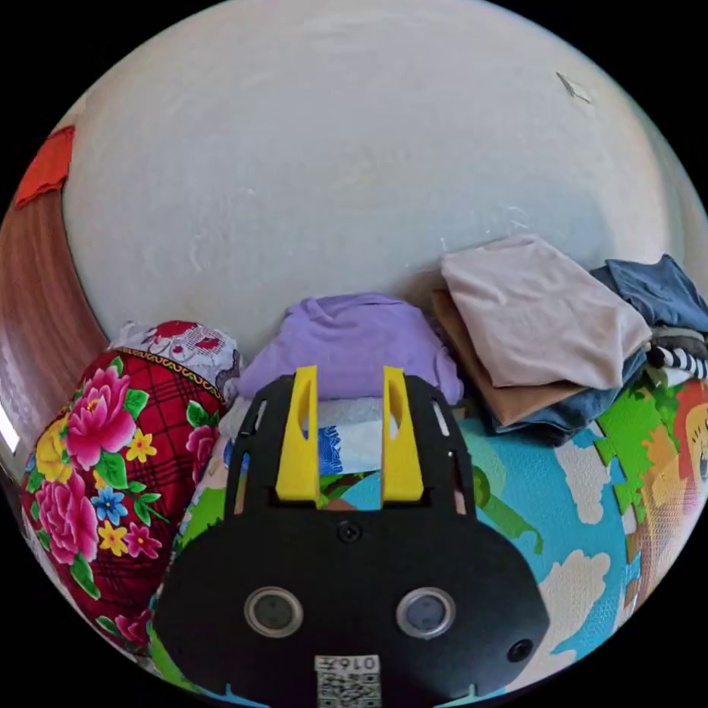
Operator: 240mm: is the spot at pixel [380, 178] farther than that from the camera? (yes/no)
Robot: Yes.
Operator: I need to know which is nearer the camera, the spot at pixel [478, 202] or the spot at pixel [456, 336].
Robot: spot at pixel [456, 336]
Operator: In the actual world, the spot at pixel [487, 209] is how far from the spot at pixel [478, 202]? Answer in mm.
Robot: 39
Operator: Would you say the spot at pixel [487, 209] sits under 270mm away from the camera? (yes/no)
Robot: No.
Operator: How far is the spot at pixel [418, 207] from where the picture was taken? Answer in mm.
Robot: 557
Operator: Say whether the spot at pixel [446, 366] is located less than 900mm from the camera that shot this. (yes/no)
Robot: Yes.
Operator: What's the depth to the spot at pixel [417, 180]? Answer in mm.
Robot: 509
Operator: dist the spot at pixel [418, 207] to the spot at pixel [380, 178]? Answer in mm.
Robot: 145
